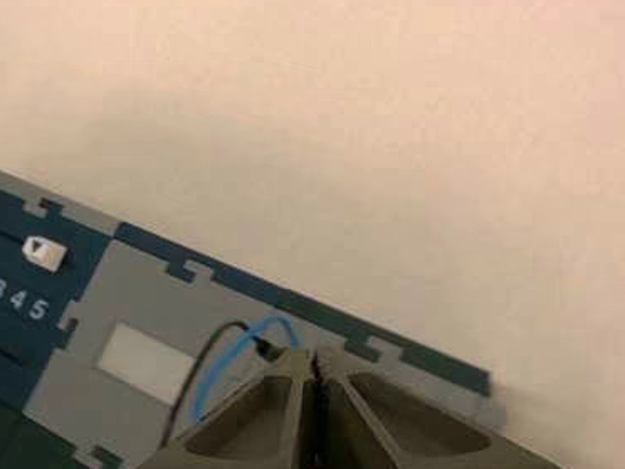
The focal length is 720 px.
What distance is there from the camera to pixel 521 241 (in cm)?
40.0

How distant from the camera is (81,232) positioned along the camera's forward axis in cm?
37.0

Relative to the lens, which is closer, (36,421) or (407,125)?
(36,421)

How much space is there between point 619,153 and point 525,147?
4.9 centimetres

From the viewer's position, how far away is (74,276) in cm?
36.2

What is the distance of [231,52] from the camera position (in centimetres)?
49.2

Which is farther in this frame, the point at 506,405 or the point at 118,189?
the point at 118,189

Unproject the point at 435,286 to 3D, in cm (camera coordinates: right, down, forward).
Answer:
(6.8, 2.9, 40.2)

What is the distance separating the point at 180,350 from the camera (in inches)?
13.19

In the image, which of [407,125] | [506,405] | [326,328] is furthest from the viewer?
[407,125]

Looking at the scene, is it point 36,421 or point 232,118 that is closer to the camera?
point 36,421

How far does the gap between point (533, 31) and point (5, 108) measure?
37.5cm

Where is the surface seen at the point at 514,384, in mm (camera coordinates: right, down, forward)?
(104, 78, 376)

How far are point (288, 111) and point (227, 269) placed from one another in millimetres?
157

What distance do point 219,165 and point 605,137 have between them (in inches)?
9.06

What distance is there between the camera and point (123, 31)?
523 mm

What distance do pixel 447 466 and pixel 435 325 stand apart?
31.6 centimetres

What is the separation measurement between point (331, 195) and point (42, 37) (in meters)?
0.28

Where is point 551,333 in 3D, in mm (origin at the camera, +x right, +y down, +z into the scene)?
(124, 52, 379)

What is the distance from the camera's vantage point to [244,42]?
0.49 meters

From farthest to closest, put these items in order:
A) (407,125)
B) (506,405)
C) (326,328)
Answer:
1. (407,125)
2. (506,405)
3. (326,328)

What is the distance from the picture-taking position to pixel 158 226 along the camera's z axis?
0.46 m

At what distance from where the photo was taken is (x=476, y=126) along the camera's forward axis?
42.9 centimetres
